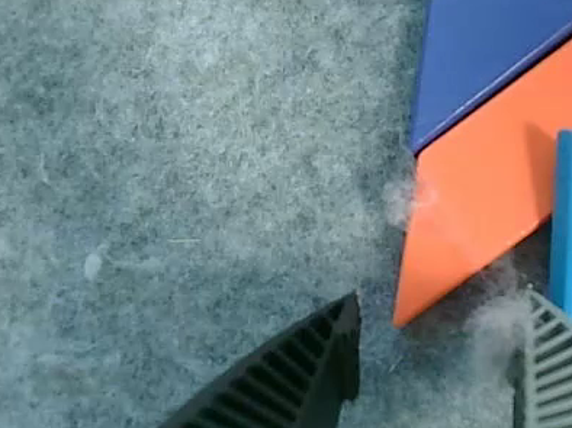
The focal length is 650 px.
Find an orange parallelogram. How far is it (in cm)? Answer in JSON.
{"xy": [484, 177], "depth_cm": 12.5}
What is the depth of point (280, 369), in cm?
10.8
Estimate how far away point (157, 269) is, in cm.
14.6
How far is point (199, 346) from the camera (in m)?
0.143
